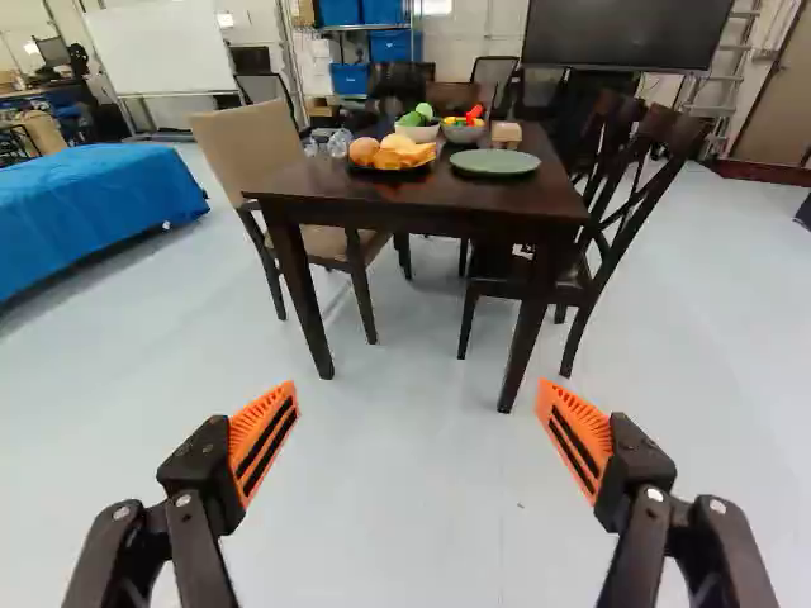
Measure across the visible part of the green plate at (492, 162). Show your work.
Real span: about 25.0 cm
Edge pixels: (451, 162), (540, 162)
Apparent span = 540 - 451 = 89 px
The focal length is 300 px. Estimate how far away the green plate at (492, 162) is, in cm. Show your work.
Depth = focal length * real span / apparent span = 300 * 25.0 / 89 = 84.3 cm
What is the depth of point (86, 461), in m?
0.92
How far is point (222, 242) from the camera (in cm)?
200.9
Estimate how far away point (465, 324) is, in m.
1.08
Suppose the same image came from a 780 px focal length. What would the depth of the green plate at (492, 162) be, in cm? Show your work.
Depth = focal length * real span / apparent span = 780 * 25.0 / 89 = 219.1 cm
